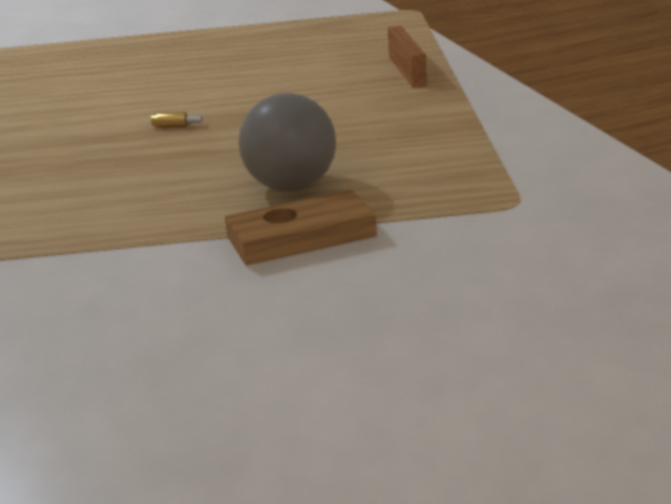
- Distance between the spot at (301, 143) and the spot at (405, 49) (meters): 0.211
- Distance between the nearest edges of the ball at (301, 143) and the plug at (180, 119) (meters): 0.099
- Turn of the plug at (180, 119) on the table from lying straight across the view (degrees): 5
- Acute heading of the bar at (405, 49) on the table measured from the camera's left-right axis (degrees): 79
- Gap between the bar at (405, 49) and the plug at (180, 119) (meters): 0.151
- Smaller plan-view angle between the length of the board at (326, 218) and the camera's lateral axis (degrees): 20
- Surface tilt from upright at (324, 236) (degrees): 0
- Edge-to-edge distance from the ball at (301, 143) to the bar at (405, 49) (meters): 0.148
